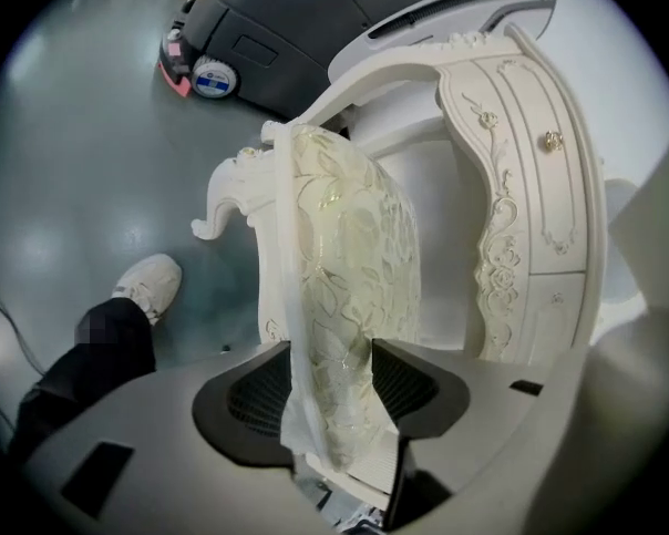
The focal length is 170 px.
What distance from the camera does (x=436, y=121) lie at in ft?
1.41

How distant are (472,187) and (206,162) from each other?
0.82m

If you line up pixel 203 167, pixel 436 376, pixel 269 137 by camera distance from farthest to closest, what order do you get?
1. pixel 269 137
2. pixel 203 167
3. pixel 436 376

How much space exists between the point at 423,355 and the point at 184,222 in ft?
1.67

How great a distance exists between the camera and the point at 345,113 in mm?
563

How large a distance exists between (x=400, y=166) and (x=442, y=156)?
0.18m

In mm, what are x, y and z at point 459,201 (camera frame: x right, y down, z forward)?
(446, -236, 495)

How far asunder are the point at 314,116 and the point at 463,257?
672mm

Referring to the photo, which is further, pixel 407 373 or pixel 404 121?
pixel 404 121

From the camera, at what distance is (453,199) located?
509mm

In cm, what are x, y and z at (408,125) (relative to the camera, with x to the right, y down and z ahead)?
(29.3, -55.9, 50.9)

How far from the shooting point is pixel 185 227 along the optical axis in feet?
1.07

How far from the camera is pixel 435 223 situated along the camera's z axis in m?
0.58

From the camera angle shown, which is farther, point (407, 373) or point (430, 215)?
point (430, 215)

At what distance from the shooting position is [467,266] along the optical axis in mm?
509

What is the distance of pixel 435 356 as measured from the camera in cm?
6.3

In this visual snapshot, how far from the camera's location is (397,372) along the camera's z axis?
72 millimetres

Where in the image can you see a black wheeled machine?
[267,35]
